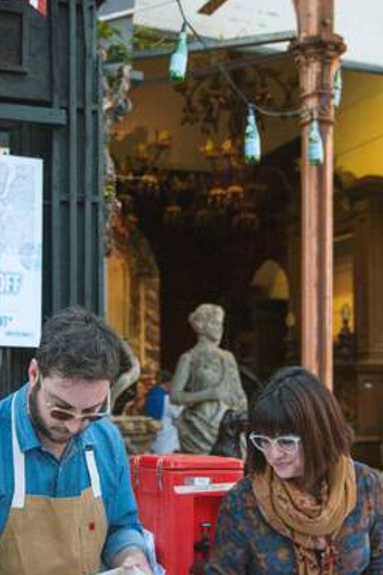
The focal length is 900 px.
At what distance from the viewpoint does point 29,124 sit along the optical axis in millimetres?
5542

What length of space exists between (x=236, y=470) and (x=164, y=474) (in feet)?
1.09

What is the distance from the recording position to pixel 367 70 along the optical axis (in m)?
9.32

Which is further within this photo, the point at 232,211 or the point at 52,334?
the point at 232,211

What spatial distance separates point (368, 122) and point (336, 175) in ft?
2.66

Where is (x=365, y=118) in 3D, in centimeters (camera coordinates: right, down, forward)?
(229, -223, 1209)

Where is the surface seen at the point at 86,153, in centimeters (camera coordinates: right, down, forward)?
(-66, -84, 563)

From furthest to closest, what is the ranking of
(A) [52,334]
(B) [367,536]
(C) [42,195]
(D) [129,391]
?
1. (D) [129,391]
2. (C) [42,195]
3. (B) [367,536]
4. (A) [52,334]

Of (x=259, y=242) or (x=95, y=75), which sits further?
(x=259, y=242)

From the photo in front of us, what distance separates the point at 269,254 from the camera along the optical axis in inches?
532

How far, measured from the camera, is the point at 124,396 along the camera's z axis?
7697 mm

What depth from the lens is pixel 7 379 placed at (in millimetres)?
5513

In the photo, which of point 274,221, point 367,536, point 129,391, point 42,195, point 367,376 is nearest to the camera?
point 367,536

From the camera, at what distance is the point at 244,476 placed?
294 centimetres

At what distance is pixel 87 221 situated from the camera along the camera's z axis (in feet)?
18.4

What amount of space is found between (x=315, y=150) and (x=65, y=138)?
1908 millimetres

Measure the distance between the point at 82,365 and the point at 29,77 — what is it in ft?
12.1

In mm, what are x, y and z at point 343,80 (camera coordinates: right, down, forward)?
(1944, -2658, 11712)

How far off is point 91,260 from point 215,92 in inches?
230

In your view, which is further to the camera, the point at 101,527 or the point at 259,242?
the point at 259,242

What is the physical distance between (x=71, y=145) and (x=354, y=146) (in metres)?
7.46

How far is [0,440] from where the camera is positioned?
93.8 inches

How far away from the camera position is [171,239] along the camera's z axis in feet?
43.3
